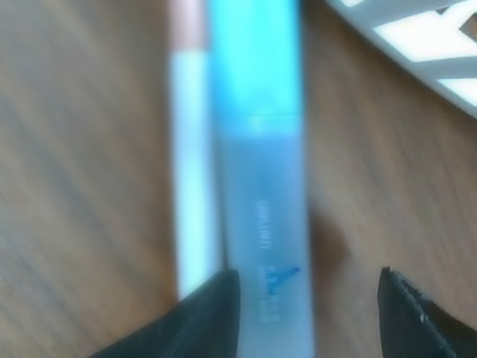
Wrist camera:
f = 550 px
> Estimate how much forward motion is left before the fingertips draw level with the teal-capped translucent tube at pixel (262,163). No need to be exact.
approx. 2 cm
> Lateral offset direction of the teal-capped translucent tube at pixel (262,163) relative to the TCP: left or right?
left
